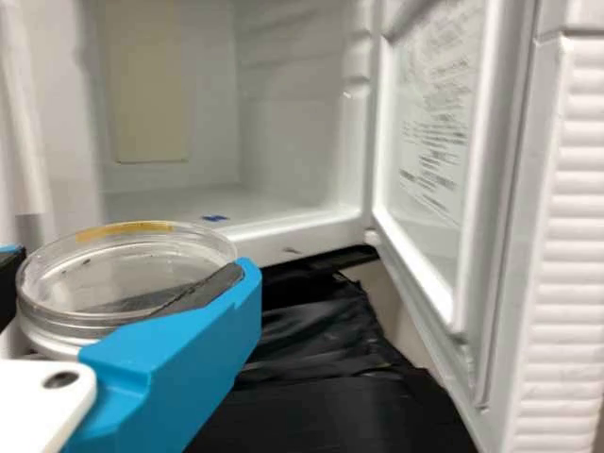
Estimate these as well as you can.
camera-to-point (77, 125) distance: 10.6 in
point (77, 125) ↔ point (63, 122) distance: 0.3 in
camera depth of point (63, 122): 10.4 in
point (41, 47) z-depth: 9.9 in
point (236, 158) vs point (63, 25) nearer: point (63, 25)
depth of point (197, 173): 23.8 in
